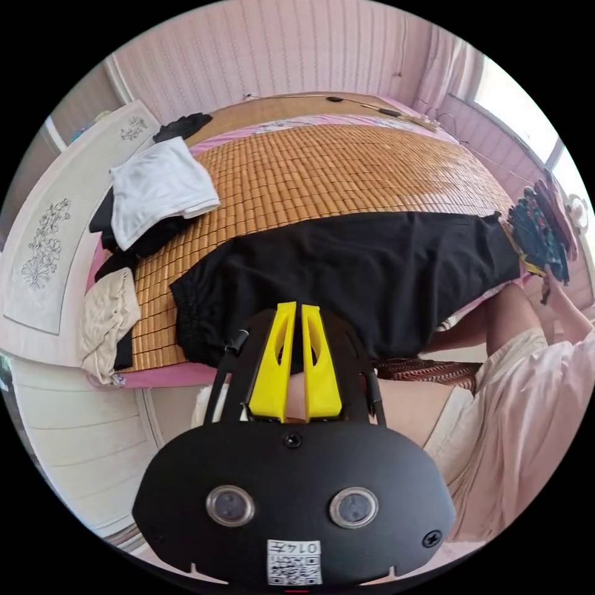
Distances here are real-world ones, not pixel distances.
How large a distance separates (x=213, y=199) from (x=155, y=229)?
13.9cm

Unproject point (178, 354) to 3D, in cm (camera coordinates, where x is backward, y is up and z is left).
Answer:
(-28.4, -9.8, 24.0)

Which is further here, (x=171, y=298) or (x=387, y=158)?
(x=387, y=158)

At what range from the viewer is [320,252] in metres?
0.296

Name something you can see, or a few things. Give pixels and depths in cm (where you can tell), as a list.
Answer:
- gathered elastic waistband [189, 316]: 25.7 cm
- black long pants [365, 273]

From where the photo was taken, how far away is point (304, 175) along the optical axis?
0.403 m

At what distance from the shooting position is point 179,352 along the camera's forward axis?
0.285m

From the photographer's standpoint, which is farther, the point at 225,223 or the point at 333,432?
the point at 225,223

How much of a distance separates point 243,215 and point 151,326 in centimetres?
33.5

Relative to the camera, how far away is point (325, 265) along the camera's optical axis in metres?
0.291

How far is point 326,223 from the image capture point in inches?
12.52

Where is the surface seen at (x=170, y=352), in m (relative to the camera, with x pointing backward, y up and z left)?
(-0.286, -0.097, 0.262)

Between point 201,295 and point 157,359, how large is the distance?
7.54 inches

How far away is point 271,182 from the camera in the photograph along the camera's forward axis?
396 mm

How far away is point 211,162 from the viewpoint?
1.527 feet

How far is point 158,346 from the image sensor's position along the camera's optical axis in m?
0.293

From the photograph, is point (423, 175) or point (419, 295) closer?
point (419, 295)

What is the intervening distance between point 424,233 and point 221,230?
0.465 metres
